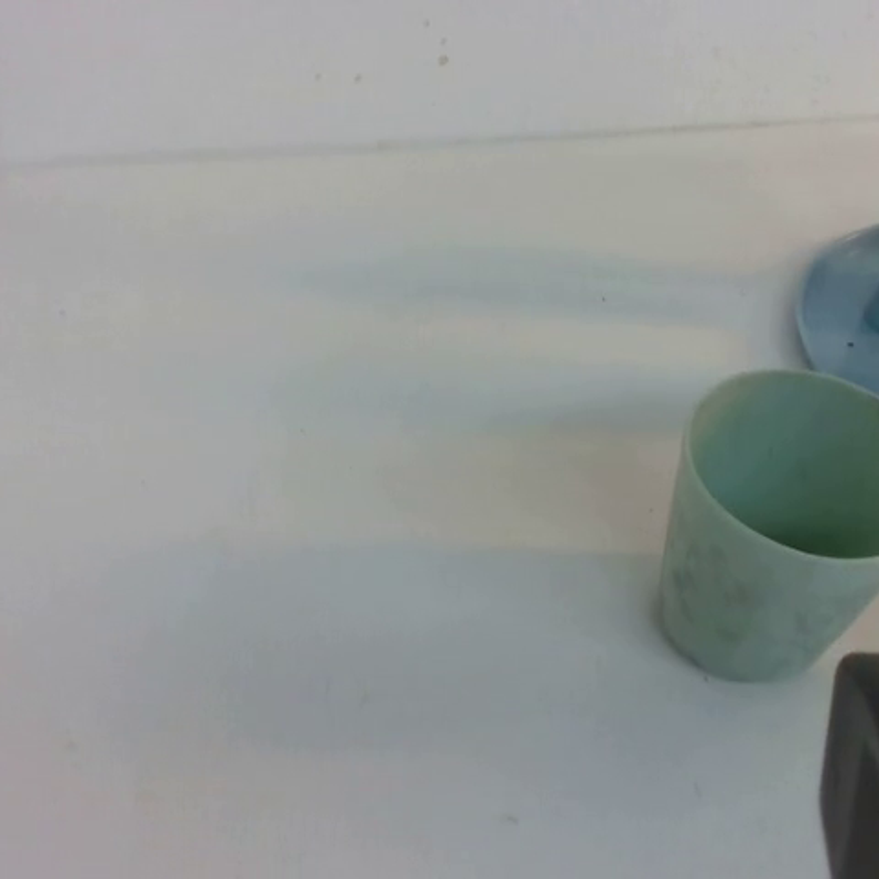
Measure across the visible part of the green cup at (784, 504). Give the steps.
True span: about 10.6 cm
Endpoints: (672, 642), (874, 395)
Span in the image = sqrt((874 - 672)^2 + (642 - 395)^2) = 319 px
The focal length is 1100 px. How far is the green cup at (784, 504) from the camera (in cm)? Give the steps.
Depth = focal length * true span / span in the image = 1100 * 10.6 / 319 = 36.6 cm
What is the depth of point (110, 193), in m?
0.540
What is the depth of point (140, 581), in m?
0.385
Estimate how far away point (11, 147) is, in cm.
53.7
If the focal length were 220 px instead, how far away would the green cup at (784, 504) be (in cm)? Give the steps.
Depth = focal length * true span / span in the image = 220 * 10.6 / 319 = 7.3 cm
